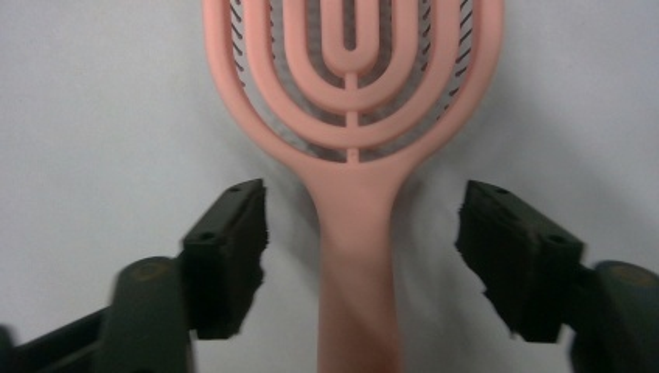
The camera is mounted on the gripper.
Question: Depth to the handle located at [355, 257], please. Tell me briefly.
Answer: The depth of the handle located at [355, 257] is 9.6 cm.

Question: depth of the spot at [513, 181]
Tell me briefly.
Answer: The spot at [513, 181] sits 11.6 cm from the camera.

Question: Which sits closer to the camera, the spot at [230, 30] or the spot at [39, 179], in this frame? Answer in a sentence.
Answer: In the comparison between the spot at [230, 30] and the spot at [39, 179], the closer to the camera is the spot at [230, 30].

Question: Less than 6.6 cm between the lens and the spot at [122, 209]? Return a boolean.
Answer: False

